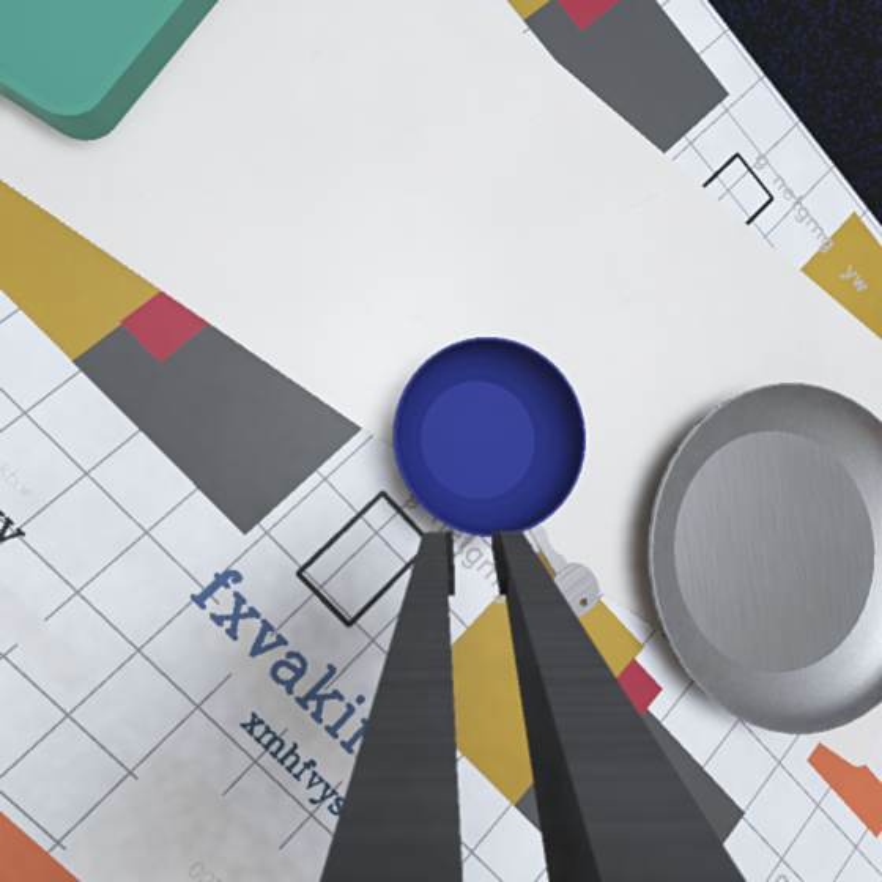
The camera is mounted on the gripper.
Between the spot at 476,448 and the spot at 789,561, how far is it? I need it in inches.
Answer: 7.2in.
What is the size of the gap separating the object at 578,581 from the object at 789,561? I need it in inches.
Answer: 0.9in.
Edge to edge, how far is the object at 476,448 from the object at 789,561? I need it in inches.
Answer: 1.8in.
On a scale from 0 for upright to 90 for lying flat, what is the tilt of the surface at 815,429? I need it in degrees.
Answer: 71 deg.
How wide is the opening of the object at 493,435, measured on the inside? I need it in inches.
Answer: 3.2in.
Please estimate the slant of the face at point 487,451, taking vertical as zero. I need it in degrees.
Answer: 90 deg.
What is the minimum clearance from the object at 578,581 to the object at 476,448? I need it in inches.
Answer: 0.6in.
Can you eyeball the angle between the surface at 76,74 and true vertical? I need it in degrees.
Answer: 90 deg.
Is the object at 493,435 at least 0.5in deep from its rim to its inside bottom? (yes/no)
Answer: Yes.
